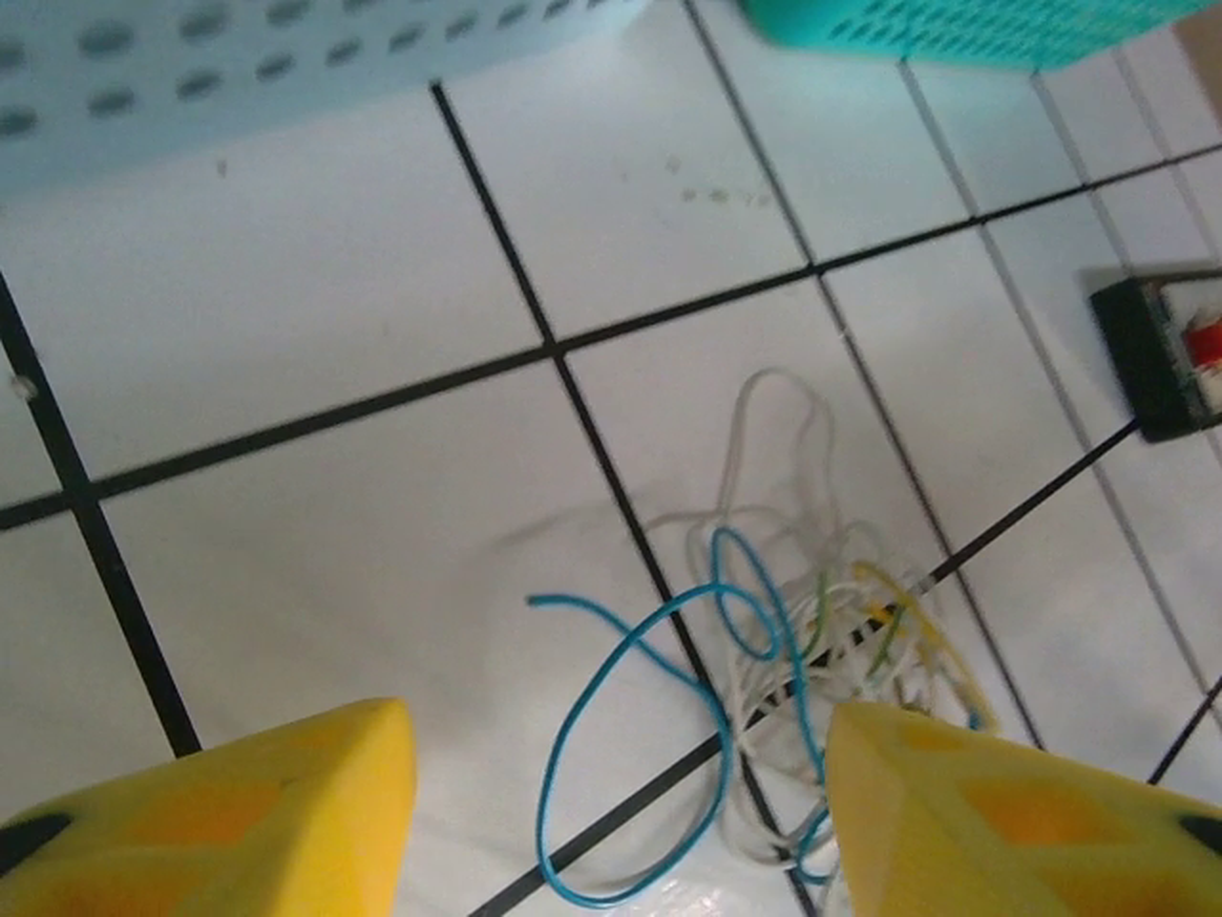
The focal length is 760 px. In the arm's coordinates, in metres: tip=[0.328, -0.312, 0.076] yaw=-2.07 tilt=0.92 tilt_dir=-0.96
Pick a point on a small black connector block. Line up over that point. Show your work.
Small black connector block: pixel (1159, 323)
Where the gripper would land: (450, 732)
Gap right in the image ≈ 0.274 m
Gap up in the image ≈ 0.153 m
Image right, in the arm's axes = (cos(yaw), sin(yaw)) = (cos(-2.07), sin(-2.07)) = (-0.479, -0.878)
Image up, in the arm's axes = (-sin(yaw), cos(yaw)) = (0.878, -0.479)
Move = gap right × image right + gap up × image up = 0.274 × (-0.479, -0.878) + 0.153 × (0.878, -0.479) = (0.003, -0.314) m
Target = tip + move = (0.328, -0.312) + (0.003, -0.314) = (0.331, -0.626) m
Length of the move = √(0.003² + (-0.314)²) = 0.314 m
Already lined up (within 0.02 m)? 0.314 ≥ 0.02, so no
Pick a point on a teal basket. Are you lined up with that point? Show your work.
Teal basket: pixel (999, 33)
Where the gripper would land: (450, 732)
Gap right in the image ≈ 0.180 m
Gap up in the image ≈ 0.243 m
Image right, in the arm's axes = (cos(yaw), sin(yaw)) = (cos(-2.07), sin(-2.07)) = (-0.479, -0.878)
Image up, in the arm's axes = (-sin(yaw), cos(yaw)) = (0.878, -0.479)
Move = gap right × image right + gap up × image up = 0.180 × (-0.479, -0.878) + 0.243 × (0.878, -0.479) = (0.127, -0.274) m
Target = tip + move = (0.328, -0.312) + (0.127, -0.274) = (0.455, -0.586) m
Length of the move = √(0.127² + (-0.274)²) = 0.302 m
Lined up (within 0.02 m)? 0.302 ≥ 0.02, so no
